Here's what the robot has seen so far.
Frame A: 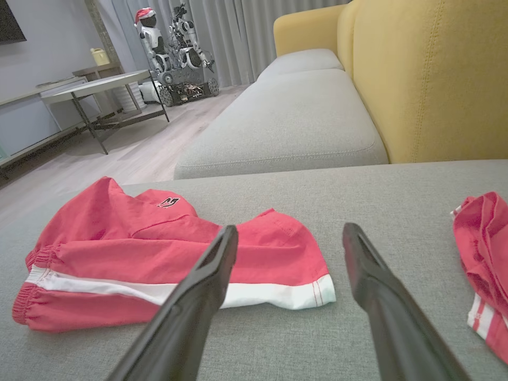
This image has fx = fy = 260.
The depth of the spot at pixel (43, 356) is 25.4 cm.
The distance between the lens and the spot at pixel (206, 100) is 320.8 cm.
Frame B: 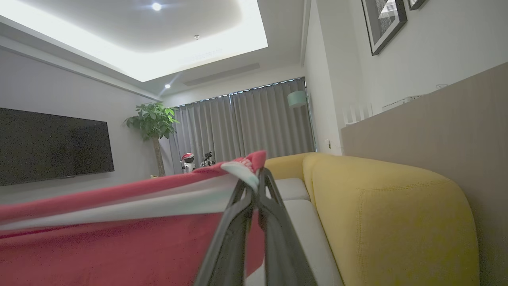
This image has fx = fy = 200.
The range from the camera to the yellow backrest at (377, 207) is 49.3 cm.
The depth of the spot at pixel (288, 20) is 246.9 cm.
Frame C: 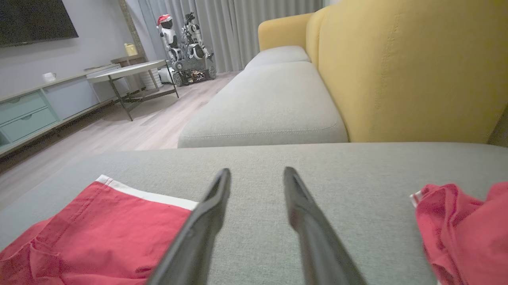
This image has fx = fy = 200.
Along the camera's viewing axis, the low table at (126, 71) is 188.1 cm out.
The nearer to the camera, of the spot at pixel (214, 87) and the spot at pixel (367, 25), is the spot at pixel (367, 25).
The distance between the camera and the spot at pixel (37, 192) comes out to 43.0 cm.
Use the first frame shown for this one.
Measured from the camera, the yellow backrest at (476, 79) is 40.5 cm away.
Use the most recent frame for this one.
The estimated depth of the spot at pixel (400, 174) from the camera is 29.7 cm.
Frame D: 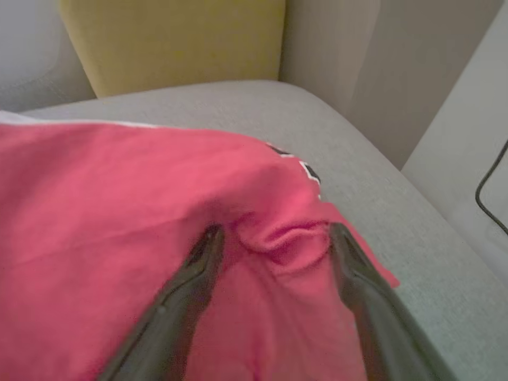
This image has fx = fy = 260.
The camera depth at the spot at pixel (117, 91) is 39.7 cm.
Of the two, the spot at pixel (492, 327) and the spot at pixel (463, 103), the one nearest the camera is the spot at pixel (492, 327).
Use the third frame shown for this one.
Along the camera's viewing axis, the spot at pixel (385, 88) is 42.9 cm out.
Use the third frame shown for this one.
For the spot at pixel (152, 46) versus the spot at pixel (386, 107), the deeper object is the spot at pixel (152, 46).
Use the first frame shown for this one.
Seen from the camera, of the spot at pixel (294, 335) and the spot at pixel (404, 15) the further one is the spot at pixel (404, 15).
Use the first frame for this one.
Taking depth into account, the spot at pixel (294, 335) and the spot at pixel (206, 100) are 326.9 cm apart.
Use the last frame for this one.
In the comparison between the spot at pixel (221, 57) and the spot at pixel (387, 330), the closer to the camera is the spot at pixel (387, 330).
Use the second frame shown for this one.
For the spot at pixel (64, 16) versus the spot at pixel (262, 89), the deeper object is the spot at pixel (262, 89).
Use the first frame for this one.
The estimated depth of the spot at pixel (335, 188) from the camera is 37.7 cm.
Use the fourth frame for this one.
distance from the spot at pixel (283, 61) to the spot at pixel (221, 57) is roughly 11.8 cm
